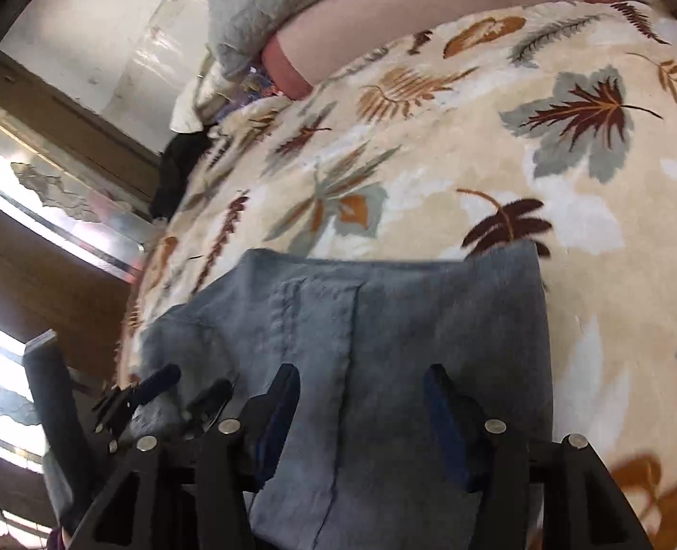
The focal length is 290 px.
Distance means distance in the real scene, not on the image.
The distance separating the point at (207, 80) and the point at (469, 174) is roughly 77 cm.
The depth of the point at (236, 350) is 24 cm.
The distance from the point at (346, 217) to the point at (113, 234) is 123 cm.
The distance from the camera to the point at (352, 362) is 16 cm.
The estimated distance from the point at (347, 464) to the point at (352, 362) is 6 cm.
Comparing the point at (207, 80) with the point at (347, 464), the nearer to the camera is the point at (347, 464).
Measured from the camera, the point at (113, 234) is 98 cm away.
